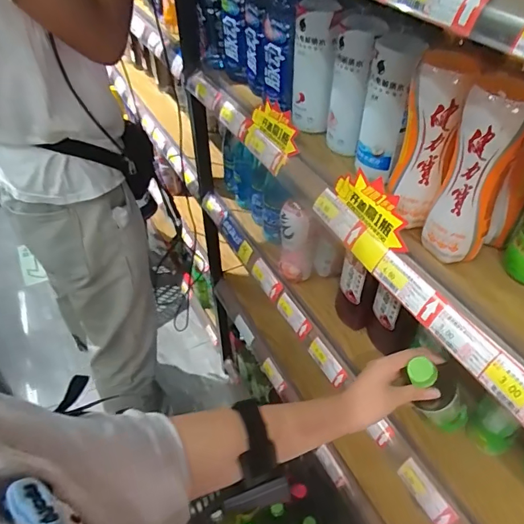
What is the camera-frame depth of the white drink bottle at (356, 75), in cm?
60.5
